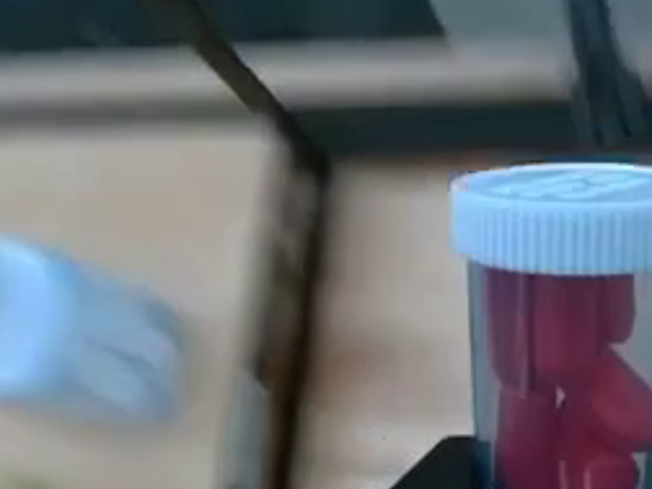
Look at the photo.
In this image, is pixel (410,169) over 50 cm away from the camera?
No.

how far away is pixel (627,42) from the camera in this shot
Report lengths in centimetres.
The camera is 28.8 cm from pixel (627,42).

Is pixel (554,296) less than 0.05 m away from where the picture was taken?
No.

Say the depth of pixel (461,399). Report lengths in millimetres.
Its depth is about 281 mm.

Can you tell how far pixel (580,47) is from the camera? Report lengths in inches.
10.9 in.

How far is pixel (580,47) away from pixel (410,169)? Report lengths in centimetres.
The distance is about 7.7 cm.

